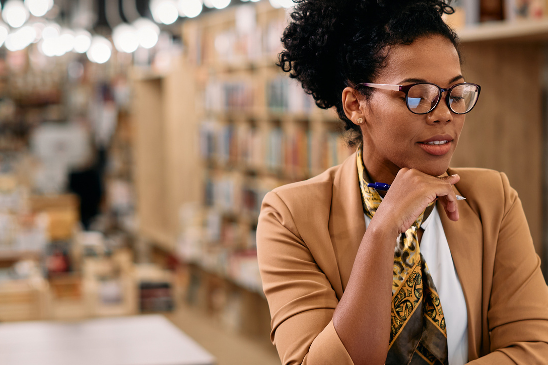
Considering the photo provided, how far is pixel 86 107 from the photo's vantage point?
14066 millimetres

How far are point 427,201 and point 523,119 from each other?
292 centimetres

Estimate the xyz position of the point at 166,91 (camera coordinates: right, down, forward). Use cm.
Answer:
(-114, -98, 1003)

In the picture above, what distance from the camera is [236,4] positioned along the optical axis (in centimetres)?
843

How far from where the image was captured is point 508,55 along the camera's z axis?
14.3 feet

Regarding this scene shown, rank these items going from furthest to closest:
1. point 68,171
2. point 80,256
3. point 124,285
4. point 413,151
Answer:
point 68,171 > point 80,256 > point 124,285 > point 413,151

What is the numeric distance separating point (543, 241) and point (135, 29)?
4831mm

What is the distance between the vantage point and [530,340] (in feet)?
5.64

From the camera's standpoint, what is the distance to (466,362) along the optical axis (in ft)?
5.83

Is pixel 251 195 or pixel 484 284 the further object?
pixel 251 195

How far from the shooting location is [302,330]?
166cm

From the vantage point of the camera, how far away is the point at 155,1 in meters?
7.06

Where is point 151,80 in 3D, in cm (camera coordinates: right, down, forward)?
(-142, -118, 1090)

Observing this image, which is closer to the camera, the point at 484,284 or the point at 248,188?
the point at 484,284

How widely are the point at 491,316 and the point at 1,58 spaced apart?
14028 millimetres

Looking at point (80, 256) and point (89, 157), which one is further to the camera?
point (89, 157)

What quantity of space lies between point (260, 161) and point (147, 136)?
160 inches

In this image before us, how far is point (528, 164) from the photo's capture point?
174 inches

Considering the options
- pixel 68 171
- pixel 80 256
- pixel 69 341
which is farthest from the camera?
pixel 68 171

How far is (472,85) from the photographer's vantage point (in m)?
1.69

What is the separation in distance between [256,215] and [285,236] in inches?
204

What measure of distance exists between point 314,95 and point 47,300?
3.51 meters

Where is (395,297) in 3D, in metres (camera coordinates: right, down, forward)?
(0.23, 0.22, 1.72)
